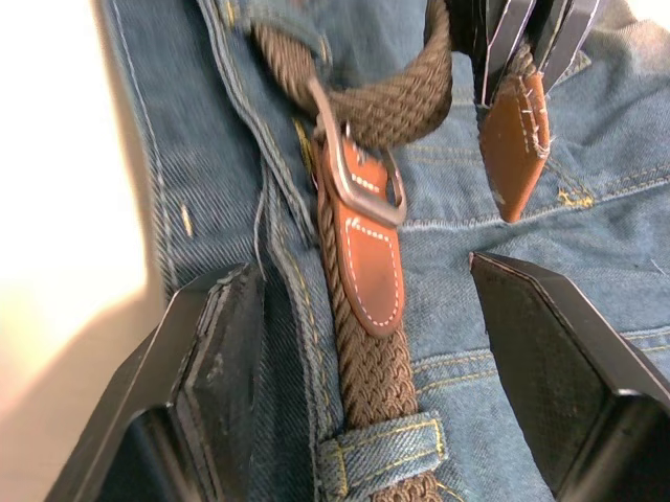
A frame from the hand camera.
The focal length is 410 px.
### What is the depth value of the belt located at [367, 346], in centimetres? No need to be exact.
10

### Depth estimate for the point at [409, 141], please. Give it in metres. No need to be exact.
0.13

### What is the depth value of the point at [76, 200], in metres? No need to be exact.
0.10

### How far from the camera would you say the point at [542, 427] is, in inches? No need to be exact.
3

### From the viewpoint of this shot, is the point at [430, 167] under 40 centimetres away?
Yes.

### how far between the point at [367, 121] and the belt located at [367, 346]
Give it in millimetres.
63

